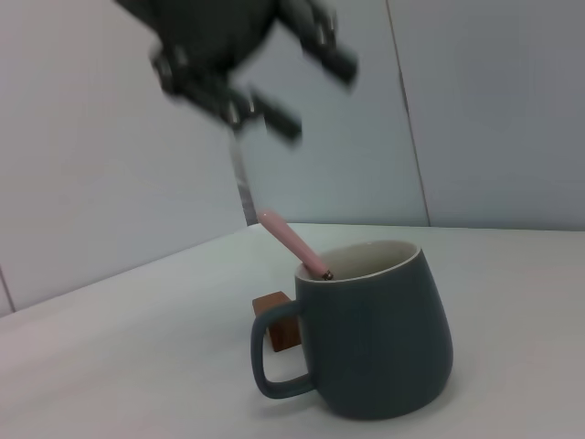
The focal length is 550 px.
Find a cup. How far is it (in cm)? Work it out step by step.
Location: (377, 336)
Edge pixels: (251, 361), (444, 313)
Size in the image = sqrt((444 - 251)^2 + (361 - 313)^2) = 199 px
True size: about 11.9 cm
Depth = focal length * true size / size in the image = 550 * 11.9 / 199 = 32.9 cm
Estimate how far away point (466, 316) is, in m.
0.437
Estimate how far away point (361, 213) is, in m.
0.813
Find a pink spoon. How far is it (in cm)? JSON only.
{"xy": [302, 251], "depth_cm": 35.1}
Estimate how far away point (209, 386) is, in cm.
42.0
